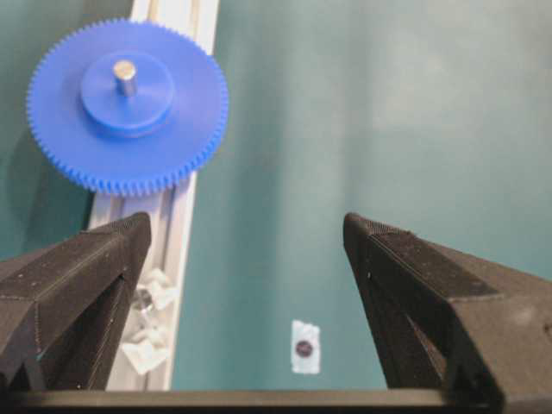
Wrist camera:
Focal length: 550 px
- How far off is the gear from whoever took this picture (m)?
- 0.32 metres
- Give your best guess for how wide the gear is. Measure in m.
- 0.12 metres
